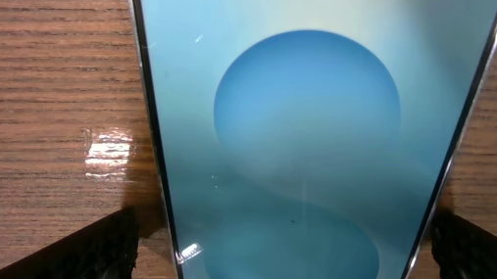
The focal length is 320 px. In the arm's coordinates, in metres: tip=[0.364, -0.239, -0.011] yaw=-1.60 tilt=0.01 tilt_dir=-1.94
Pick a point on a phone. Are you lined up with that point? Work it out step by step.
Phone: at (317, 41)
Going straight down, the gripper lands at: (287, 228)
Offset right in the image: about 0.006 m
Offset up in the image: about 0.056 m
Image right, in the arm's axes = (cos(yaw), sin(yaw)) = (cos(-1.60), sin(-1.60)) = (-0.029, -1.000)
Image up, in the arm's axes = (-sin(yaw), cos(yaw)) = (1.000, -0.029)
Move = offset right * image right + offset up * image up = 0.006 * (-0.029, -1.000) + 0.056 * (1.000, -0.029) = (0.056, -0.008) m
New position = tip + move = (0.364, -0.239) + (0.056, -0.008) = (0.420, -0.247) m
Length of the move = sqrt(0.056^2 + (-0.008)^2) = 0.057 m
Lined up (within 0.02 m)? 0.057 >= 0.02, so no
